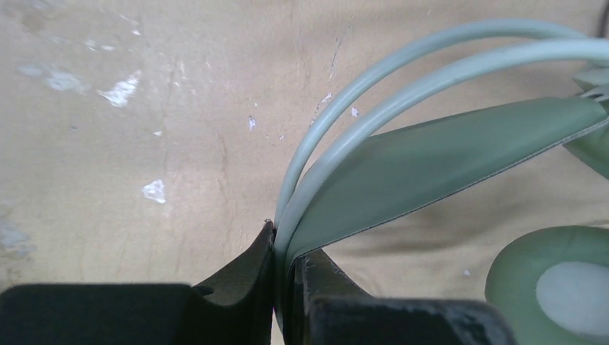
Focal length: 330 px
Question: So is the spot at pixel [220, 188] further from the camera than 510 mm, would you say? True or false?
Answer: False

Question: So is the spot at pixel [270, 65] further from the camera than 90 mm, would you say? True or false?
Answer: True

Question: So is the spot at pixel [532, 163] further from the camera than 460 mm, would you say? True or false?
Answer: False

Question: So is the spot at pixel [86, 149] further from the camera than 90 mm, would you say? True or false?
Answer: True

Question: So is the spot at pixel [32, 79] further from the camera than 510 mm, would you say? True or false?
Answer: False

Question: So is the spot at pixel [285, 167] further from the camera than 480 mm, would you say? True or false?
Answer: False

